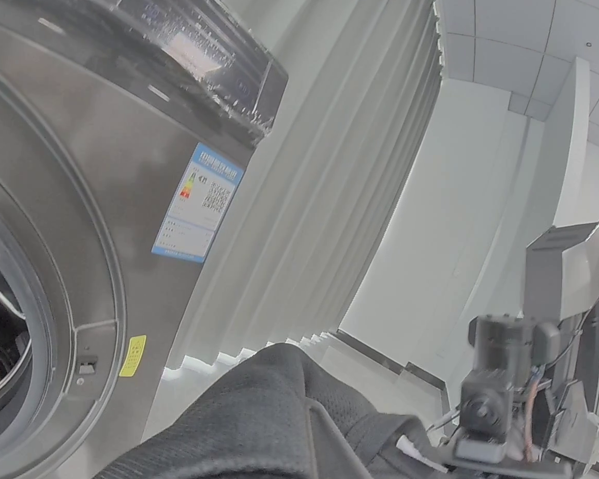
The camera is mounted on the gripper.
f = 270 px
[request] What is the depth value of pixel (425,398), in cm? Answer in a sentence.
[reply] From where the picture was taken, pixel (425,398) is about 182 cm away.
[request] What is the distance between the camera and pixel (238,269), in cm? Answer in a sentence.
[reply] Pixel (238,269) lies at roughly 103 cm from the camera.
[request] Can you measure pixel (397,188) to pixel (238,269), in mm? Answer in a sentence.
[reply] Pixel (397,188) and pixel (238,269) are 1732 mm apart.
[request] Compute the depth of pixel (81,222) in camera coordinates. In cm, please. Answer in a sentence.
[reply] From where the picture was taken, pixel (81,222) is about 17 cm away.
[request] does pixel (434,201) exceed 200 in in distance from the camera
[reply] nope
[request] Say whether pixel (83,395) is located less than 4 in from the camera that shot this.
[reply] nope
